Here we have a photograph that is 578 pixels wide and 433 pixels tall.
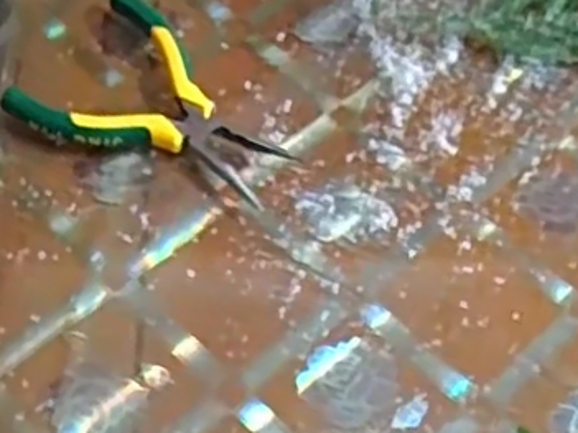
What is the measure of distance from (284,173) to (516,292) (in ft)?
0.44

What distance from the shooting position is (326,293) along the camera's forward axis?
479 mm

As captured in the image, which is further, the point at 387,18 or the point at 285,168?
the point at 387,18

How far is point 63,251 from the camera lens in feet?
1.54

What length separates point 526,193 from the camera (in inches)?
20.85

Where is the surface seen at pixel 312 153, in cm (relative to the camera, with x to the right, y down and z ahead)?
(1.2, -3.4, 51.9)

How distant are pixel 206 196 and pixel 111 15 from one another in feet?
0.44

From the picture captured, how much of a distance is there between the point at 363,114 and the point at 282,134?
50mm

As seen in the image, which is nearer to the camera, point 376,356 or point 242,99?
point 376,356

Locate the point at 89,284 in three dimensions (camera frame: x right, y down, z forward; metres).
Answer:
(-0.100, 0.034, 0.464)

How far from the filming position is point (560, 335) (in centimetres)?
48.9

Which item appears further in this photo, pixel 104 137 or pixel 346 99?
pixel 346 99

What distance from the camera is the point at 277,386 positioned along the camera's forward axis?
453 mm

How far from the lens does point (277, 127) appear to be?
523 millimetres

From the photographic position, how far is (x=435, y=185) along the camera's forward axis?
519 millimetres

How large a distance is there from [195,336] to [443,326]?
0.410 feet

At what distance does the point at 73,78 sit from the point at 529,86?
26.6cm

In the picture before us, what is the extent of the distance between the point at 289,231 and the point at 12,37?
0.643ft

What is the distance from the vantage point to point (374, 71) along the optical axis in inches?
21.83

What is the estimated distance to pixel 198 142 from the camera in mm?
499

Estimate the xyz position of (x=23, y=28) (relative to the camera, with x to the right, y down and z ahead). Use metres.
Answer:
(-0.153, -0.108, 0.528)
